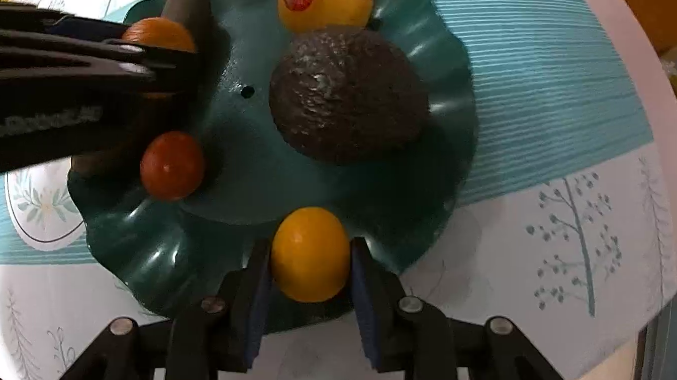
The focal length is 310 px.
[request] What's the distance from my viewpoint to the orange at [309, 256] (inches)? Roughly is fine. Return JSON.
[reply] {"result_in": 4}
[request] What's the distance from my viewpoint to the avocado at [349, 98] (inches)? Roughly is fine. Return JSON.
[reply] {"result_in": 4}
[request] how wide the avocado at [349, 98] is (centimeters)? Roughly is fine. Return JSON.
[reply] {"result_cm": 6}
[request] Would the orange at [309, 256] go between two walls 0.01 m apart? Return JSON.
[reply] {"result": false}
